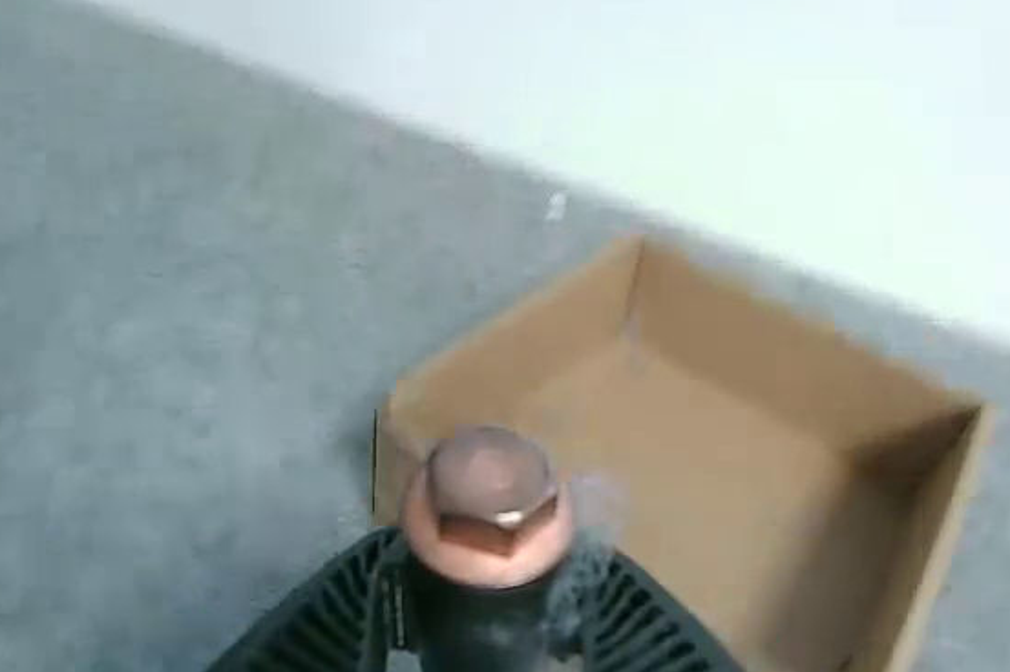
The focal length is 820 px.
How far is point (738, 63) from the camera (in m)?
0.415
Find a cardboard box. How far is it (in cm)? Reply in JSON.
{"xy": [791, 466], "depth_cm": 32.4}
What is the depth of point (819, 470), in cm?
32.4
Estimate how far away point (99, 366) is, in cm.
30.1
